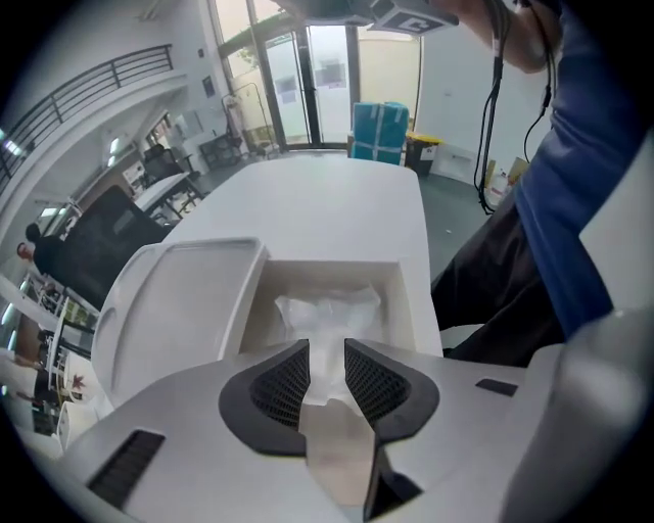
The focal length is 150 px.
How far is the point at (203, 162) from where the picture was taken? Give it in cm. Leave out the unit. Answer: 285.6
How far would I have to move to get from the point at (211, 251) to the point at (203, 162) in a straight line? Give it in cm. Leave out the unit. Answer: 475.1
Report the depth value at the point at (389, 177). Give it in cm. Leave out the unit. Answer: 33.7
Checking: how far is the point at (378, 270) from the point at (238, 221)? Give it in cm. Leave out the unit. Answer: 28.0
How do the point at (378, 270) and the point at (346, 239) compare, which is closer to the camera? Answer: point at (378, 270)
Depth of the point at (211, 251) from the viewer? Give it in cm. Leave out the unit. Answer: 12.6
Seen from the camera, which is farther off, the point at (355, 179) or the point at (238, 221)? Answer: point at (355, 179)
